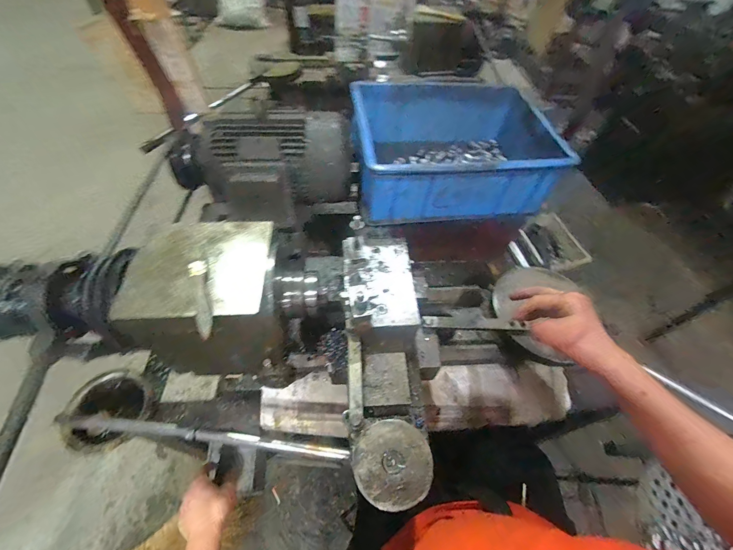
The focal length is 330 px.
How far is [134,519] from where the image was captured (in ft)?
3.614

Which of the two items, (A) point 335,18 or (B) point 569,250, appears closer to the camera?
(B) point 569,250

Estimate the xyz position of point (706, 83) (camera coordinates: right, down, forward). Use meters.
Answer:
(0.944, -0.531, 0.902)

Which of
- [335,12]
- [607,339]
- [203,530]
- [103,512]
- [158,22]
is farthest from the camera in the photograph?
[335,12]

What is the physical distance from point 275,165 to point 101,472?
1.243 meters

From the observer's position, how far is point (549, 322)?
15.50 inches

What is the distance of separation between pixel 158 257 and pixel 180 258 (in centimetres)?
3.2

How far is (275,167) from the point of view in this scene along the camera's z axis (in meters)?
0.644

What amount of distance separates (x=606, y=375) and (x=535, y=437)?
450 mm

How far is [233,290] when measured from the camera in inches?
16.33

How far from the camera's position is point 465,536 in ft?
1.188

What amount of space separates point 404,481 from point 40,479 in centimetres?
141.9

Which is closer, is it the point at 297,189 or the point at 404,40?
the point at 297,189

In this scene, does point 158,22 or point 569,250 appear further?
point 569,250

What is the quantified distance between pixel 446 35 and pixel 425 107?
463 mm

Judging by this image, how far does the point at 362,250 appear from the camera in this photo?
588 millimetres

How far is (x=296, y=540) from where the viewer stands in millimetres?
1076

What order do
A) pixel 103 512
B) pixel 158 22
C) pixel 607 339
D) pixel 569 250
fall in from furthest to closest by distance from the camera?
pixel 103 512
pixel 569 250
pixel 158 22
pixel 607 339

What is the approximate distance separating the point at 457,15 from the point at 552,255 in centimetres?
81.0

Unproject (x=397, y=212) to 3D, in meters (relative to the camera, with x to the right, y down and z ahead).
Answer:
(0.062, -0.127, 0.657)

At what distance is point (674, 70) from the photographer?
3.324 ft

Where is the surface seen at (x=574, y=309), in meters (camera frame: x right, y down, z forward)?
(0.251, 0.042, 0.393)

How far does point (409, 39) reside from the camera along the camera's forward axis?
3.671ft
